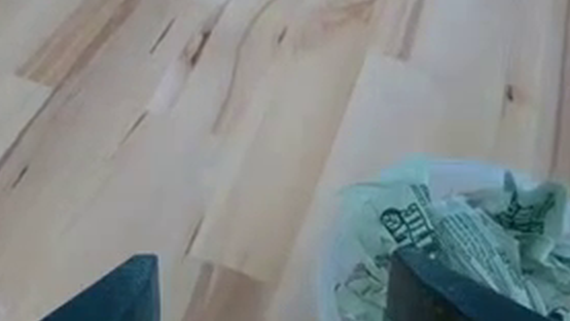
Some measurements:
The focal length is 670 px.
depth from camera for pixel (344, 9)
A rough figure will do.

Looks like 37 cm.

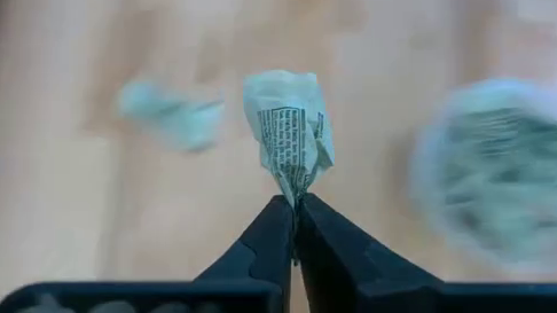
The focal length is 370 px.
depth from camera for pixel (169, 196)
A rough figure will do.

Looks like 22 cm.

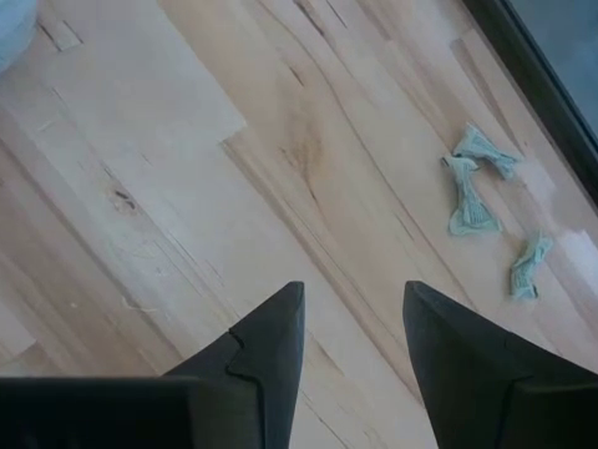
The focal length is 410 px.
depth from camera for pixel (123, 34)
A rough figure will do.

Looks like 20 cm.

